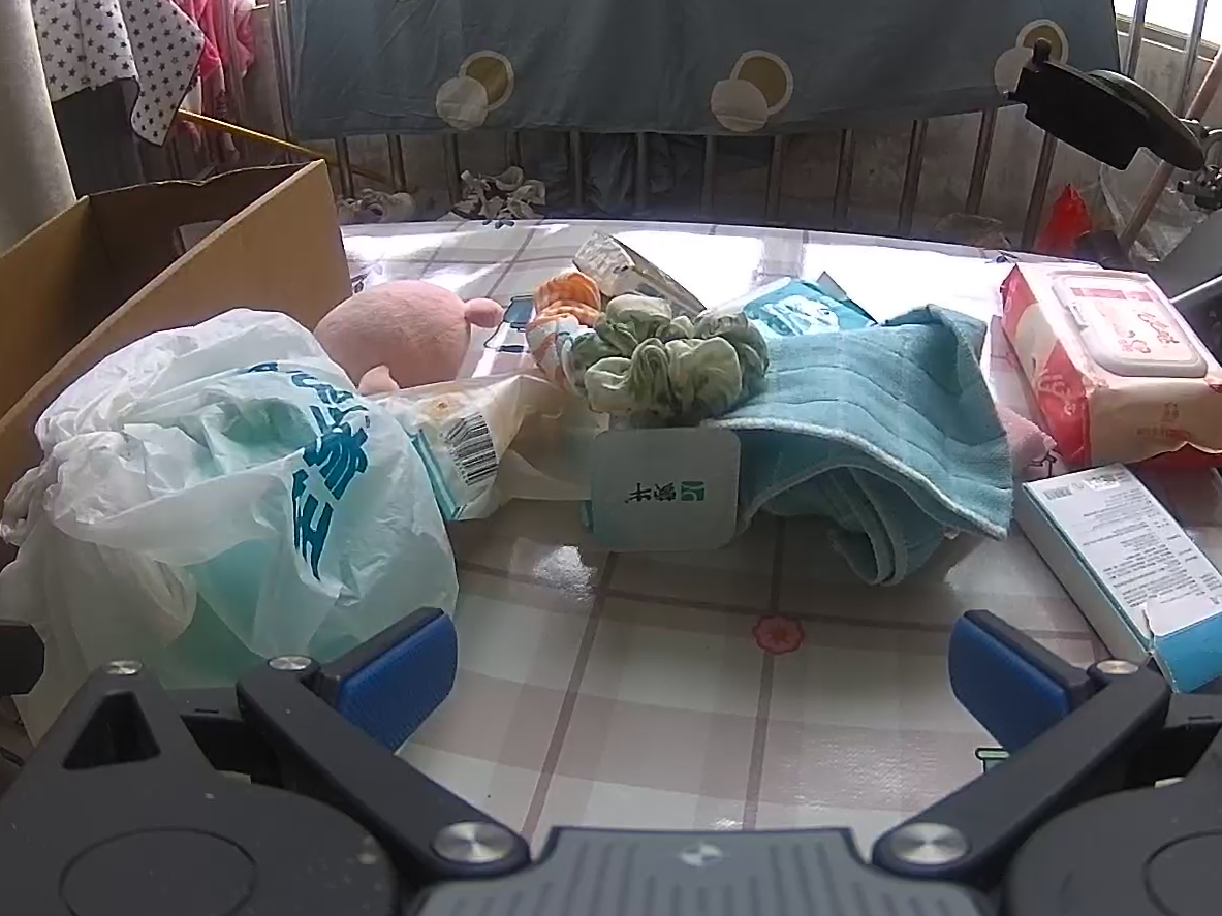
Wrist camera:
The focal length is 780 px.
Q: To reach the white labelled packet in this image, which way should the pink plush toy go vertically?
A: Down
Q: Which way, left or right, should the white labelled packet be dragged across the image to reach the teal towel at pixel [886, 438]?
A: Right
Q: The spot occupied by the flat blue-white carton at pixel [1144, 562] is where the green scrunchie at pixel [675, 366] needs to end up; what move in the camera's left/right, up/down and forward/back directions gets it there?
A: 0.220 metres right / 0.088 metres down / 0.002 metres forward
